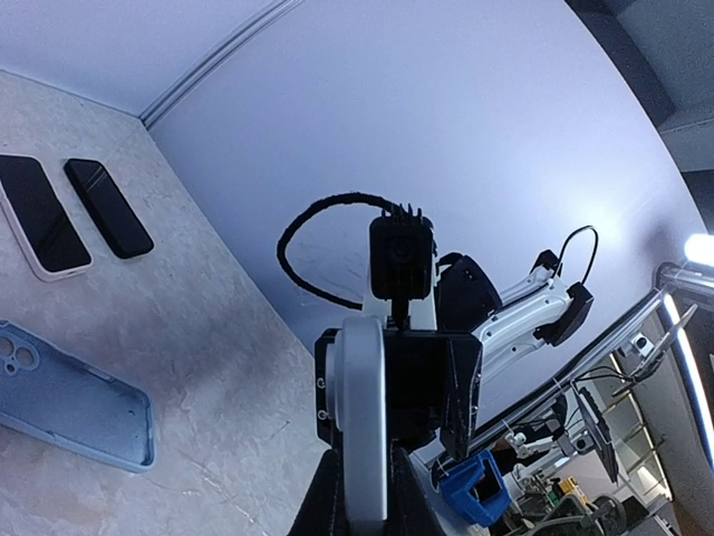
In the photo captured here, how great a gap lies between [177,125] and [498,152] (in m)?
0.682

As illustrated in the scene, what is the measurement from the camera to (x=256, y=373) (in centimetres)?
50.7

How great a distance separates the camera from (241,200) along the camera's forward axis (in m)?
0.776

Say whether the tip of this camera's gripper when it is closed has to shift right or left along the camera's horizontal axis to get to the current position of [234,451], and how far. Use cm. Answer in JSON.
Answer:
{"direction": "left", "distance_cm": 12.6}

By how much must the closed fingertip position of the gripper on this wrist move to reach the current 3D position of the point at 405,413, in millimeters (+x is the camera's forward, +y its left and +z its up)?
(143, -29, -41)

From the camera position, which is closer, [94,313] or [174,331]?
[94,313]

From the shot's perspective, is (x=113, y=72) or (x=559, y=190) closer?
(x=113, y=72)

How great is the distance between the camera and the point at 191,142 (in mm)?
767

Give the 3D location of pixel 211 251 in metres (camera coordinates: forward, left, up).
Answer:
(0.636, 0.248, 0.029)

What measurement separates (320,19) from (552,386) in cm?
94.7

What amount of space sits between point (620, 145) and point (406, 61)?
20.13 inches

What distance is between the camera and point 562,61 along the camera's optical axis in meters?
0.704

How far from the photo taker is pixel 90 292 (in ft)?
1.042

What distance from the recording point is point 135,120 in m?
0.667

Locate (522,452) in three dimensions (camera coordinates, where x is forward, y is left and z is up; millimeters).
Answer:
(1227, -590, -660)

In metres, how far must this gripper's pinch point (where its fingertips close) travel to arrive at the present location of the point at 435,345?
0.149

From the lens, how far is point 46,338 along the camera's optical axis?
0.736 feet

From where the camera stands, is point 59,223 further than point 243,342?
No

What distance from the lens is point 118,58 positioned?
52.7 centimetres

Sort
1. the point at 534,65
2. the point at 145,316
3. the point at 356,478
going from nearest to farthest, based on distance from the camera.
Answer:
the point at 356,478
the point at 145,316
the point at 534,65

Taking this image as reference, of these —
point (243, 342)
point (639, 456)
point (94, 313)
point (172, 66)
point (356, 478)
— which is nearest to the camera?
point (356, 478)

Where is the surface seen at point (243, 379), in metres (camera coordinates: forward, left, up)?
(0.469, 0.144, -0.138)

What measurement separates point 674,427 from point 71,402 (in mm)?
5569

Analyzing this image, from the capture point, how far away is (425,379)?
23.7 cm

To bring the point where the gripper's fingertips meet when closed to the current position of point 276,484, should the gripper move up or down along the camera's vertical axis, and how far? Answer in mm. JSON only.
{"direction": "down", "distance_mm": 180}

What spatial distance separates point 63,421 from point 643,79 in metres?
3.737

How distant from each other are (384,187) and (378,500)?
2.384 ft
